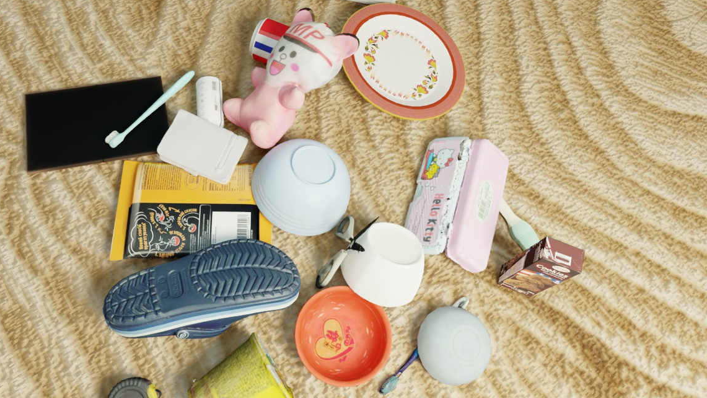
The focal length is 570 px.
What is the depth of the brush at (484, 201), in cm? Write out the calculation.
Opposite edges: (480, 139), (523, 249)
Physical size parallel to the image plane: about 18.6 cm
Size in the image = sqrt((523 - 480)^2 + (249 - 139)^2) = 118 px
Depth = focal length * physical size / size in the image = 570 * 18.6 / 118 = 89.8 cm
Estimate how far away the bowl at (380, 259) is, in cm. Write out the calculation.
Opposite edges: (404, 227), (367, 300)
Physical size parallel to the image plane: about 11.2 cm
Size in the image = sqrt((404 - 367)^2 + (300 - 227)^2) = 82 px
Depth = focal length * physical size / size in the image = 570 * 11.2 / 82 = 77.9 cm
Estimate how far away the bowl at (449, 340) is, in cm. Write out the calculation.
Opposite edges: (453, 305), (453, 385)
Physical size parallel to the image plane: about 10.8 cm
Size in the image = 385 - 305 = 80 px
Depth = focal length * physical size / size in the image = 570 * 10.8 / 80 = 77.0 cm
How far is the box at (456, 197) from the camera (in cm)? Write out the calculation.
Opposite edges: (487, 139), (456, 264)
Physical size parallel to the image plane: about 19.5 cm
Size in the image = sqrt((487 - 456)^2 + (264 - 139)^2) = 129 px
Depth = focal length * physical size / size in the image = 570 * 19.5 / 129 = 86.2 cm
